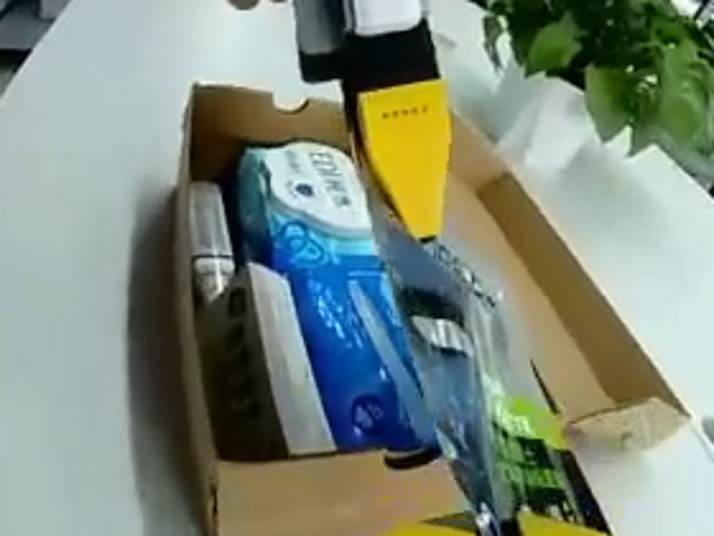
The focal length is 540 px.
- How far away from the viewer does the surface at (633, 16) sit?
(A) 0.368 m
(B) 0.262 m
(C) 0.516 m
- C
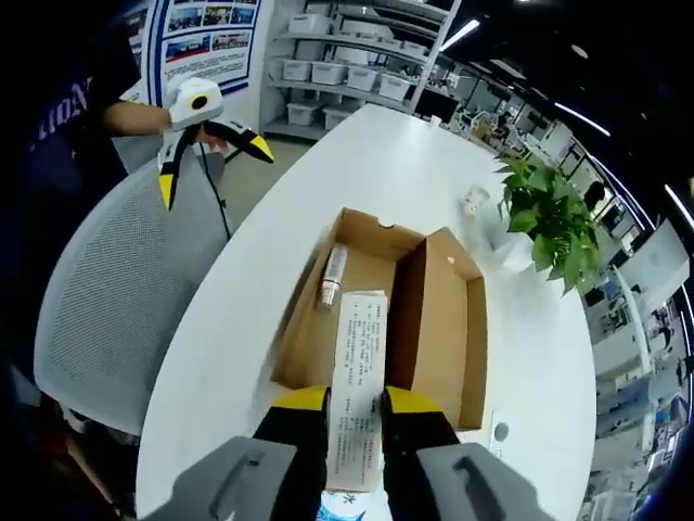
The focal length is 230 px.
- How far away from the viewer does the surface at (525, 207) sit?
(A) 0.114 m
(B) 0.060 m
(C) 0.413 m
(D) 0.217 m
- C
